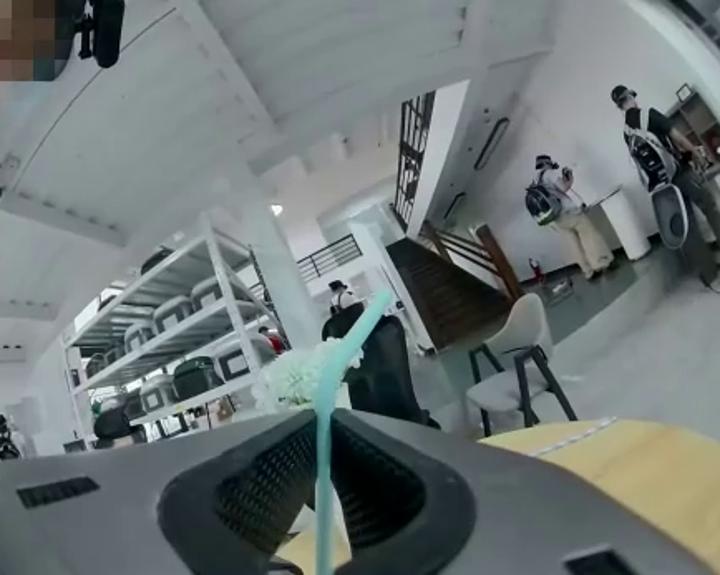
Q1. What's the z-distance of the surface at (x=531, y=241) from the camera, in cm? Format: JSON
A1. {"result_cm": 420.8}

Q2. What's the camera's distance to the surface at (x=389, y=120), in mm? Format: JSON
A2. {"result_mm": 6853}

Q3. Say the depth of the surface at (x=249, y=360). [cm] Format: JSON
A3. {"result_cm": 114.7}

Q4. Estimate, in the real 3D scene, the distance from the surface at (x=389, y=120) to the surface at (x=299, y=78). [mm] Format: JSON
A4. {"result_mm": 6409}

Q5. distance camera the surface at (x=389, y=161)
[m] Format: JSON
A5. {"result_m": 7.800}

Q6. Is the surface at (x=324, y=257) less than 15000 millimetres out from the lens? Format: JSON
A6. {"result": true}

